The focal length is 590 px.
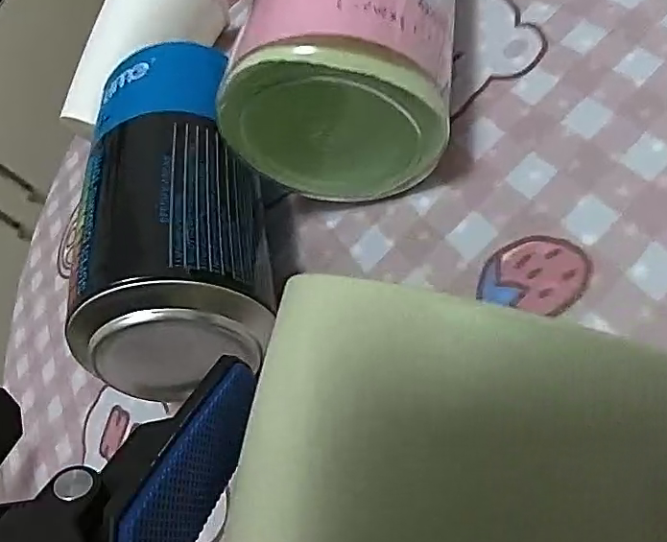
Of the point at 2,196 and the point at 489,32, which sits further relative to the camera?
the point at 2,196

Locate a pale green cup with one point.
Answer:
(454, 514)

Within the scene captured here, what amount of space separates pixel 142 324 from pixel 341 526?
89 mm

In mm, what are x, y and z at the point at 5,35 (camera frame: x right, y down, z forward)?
(-584, -358, 839)

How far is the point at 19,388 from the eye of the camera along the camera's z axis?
29.1cm

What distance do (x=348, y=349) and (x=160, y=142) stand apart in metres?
0.12

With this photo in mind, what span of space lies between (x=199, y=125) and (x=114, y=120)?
32 millimetres

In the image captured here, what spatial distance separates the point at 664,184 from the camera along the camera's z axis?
13.4 cm

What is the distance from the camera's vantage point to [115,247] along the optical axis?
15.2 cm

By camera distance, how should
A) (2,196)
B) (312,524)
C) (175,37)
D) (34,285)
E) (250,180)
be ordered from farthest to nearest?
(2,196)
(34,285)
(175,37)
(250,180)
(312,524)

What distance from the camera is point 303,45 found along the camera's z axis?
5.56 inches

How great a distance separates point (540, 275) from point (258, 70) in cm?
9.1

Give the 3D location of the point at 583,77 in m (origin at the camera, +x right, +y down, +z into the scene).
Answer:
(0.075, -0.059, 0.162)

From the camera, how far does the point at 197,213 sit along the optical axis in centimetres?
16.1

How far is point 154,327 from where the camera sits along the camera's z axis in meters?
0.15

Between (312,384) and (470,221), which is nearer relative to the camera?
(312,384)

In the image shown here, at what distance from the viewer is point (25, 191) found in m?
0.85

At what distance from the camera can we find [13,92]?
2.792 ft
